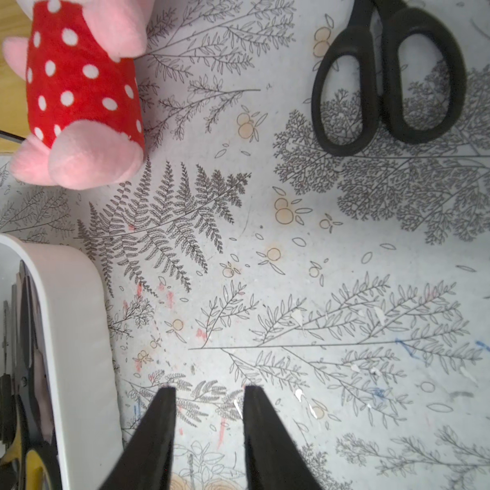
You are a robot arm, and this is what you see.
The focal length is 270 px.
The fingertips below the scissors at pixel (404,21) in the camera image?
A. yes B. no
A
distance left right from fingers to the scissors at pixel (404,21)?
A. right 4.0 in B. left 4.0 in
A
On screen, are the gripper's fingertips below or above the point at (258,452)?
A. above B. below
A
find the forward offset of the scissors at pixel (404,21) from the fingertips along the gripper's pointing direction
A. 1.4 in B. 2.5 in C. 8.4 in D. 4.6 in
D
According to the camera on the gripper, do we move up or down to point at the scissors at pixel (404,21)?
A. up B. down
A
